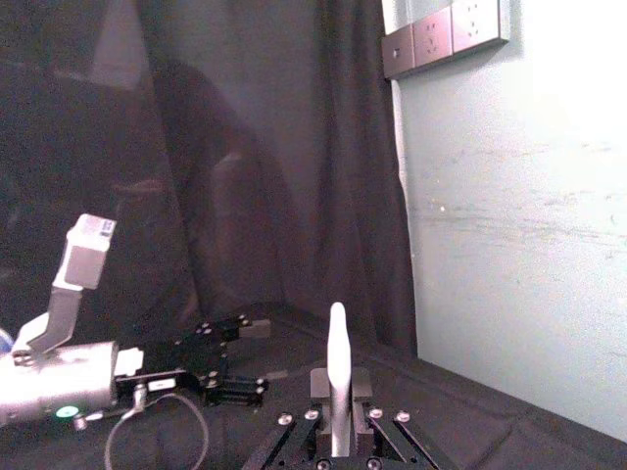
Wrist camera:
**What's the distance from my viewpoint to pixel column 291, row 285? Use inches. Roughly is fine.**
36

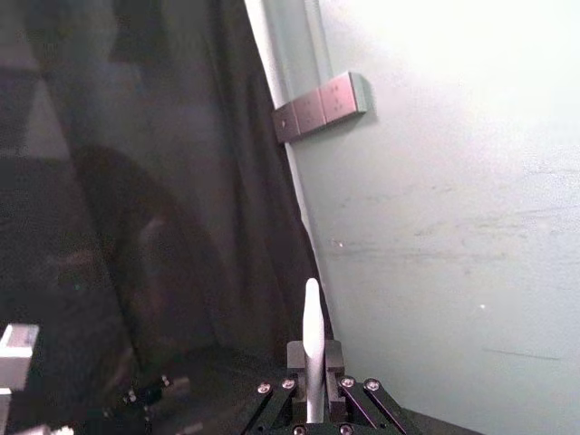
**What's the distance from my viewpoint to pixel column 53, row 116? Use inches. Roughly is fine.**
30

